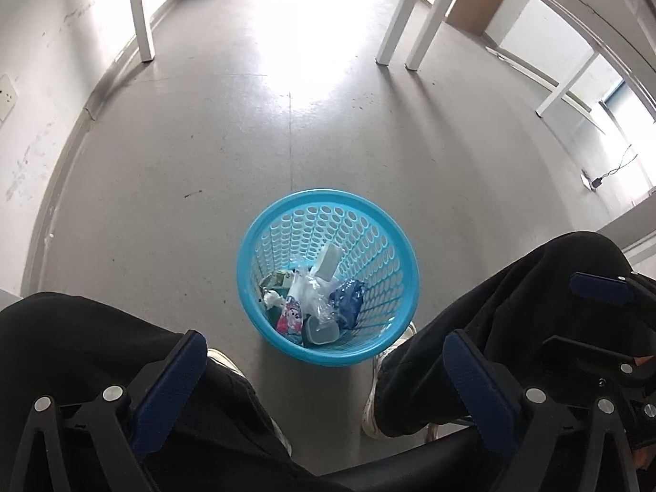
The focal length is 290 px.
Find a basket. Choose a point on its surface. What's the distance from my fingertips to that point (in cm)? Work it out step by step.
Where the fingertips would meet: at (323, 331), depth: about 13.1 cm
Basket: at (287, 236), depth: about 51.7 cm
Forward = object depth - fingertip depth = 51.7 - 13.1 = 38.6 cm
Right of the fingertips: about -6.4 cm
Down from the fingertips: about -6.7 cm
Distance = sqrt(forward^2 + right^2 + down^2) = sqrt(38.6^2 + (-6.4)^2 + (-6.7)^2) = 39.7 cm
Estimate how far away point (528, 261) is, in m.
0.252
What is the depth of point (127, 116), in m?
0.731
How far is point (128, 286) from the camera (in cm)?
56.2
